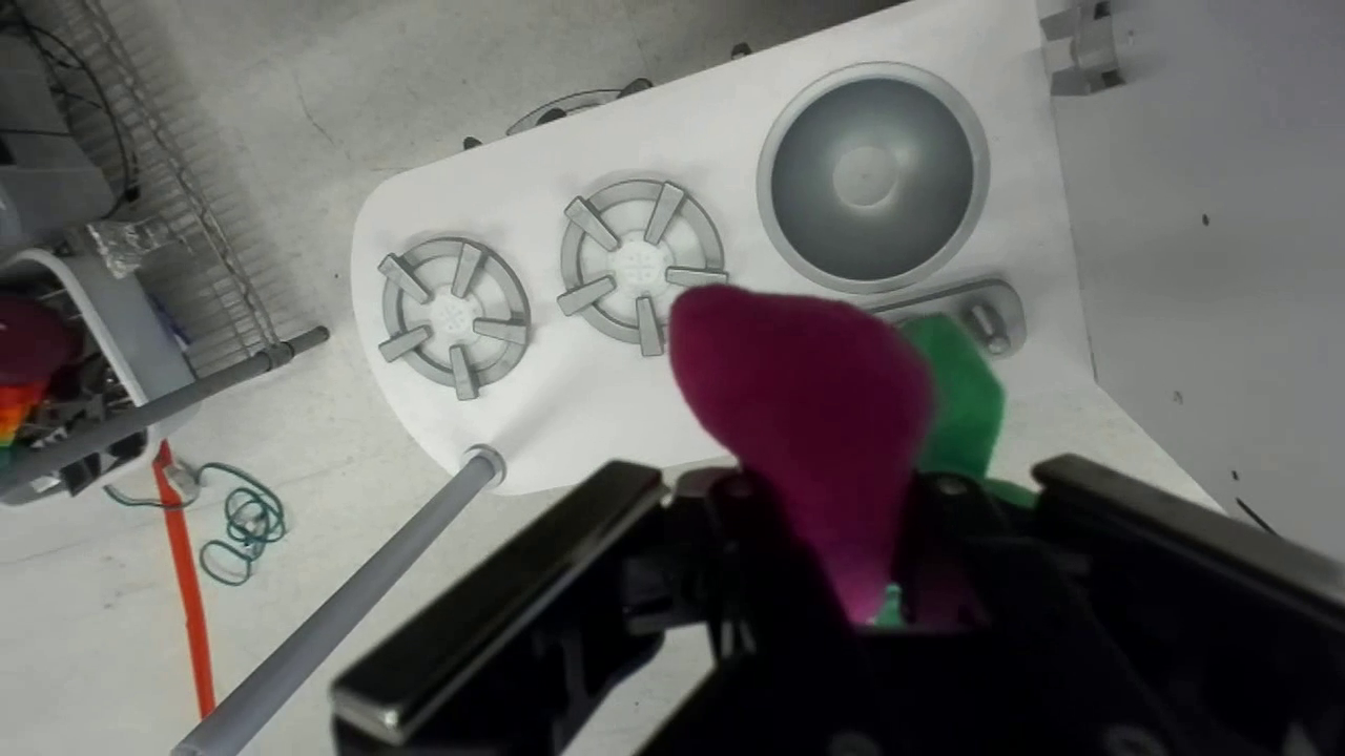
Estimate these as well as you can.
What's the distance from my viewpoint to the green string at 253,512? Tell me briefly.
Somewhere near 1351 mm.
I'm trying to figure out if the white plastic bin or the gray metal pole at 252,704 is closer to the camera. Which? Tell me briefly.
The gray metal pole is closer to the camera.
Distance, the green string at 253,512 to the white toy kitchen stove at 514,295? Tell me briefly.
I get 983 mm.
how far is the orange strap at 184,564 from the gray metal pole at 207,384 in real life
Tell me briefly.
644 mm or so.
